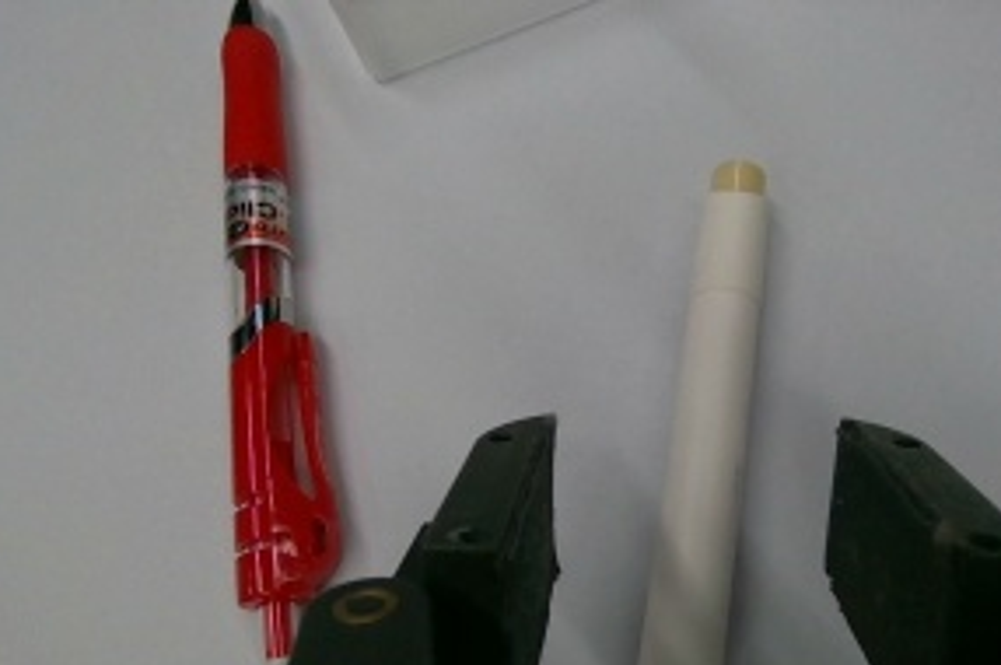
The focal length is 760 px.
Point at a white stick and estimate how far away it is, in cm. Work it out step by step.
Pixel: (684, 638)
Opposite edges: (665, 498), (738, 508)
Apparent size = √((738 − 665)² + (508 − 498)²) = 74 px
Physical size ≈ 1.2 cm
Distance from the camera = focal length × physical size ÷ apparent size = 760 × 1.2 ÷ 74 = 12.3 cm
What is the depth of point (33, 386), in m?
0.148
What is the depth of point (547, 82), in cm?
16.5
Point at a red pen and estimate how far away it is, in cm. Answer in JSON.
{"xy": [288, 533], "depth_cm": 12.6}
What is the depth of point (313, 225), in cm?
15.6
